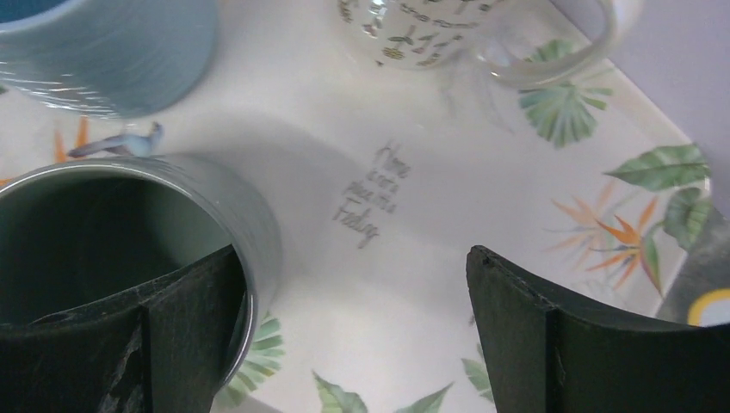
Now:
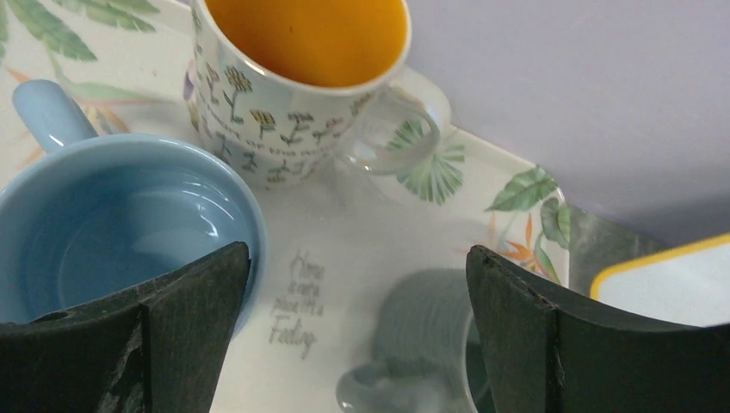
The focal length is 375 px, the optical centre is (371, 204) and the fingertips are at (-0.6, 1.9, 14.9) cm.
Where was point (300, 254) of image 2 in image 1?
[390, 145]
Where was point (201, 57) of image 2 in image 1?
out of view
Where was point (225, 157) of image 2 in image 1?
[348, 11]
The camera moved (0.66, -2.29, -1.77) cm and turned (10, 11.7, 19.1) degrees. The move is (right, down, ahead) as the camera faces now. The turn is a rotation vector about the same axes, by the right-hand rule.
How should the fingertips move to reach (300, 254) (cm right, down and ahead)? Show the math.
Same point in image 1: (390, 145)
Lens distortion: small
Corrected for the turn = (390, 145) rotated by (-10, -11.7, -19.1) degrees = (305, 219)
Parallax in y = 219 - 254 = -35 px
Pixels from centre = 219 - 204 = 15 px
Depth = (focal length · move down - pixels from centre · move ahead) / parallax = (375 · (-2.29) - 15 · (-1.77)) / (-35) = (-858.75 - (-26.55)) / (-35) = -832.2 / (-35) = 23.8 cm
Right of the camera = (x - centre x) · depth / focal length = (300 - 371) · 23.8 / 375 = -4.5 cm
Down from the camera = (y - centre y) · depth / focal length = (254 - 204) · 23.8 / 375 = 3.2 cm
From the fingertips = (right, down, depth) - fingertips = (-4.5, 3.2, 23.8) - (-0.6, 1.9, 14.9) = (-3.9, 1.3, 8.9) cm
Would the fingertips close on that exact spot? no
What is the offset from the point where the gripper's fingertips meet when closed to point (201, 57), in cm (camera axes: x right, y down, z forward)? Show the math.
Same point in image 1: out of view, so can't triangulate
Depth by eye ≈ 14.8 cm
Right of the camera = (x - centre x) · depth / focal length = (201 - 371) · 14.8 / 375 = -6.7 cm
Down from the camera = (y - centre y) · depth / focal length = (57 - 204) · 14.8 / 375 = -5.8 cm
From the fingertips = (right, down, depth) - fingertips = (-6.7, -5.8, 14.8) - (-0.6, 1.9, 14.9) = (-6.1, -7.7, -0.1) cm
Would the fingertips close on that exact spot? no
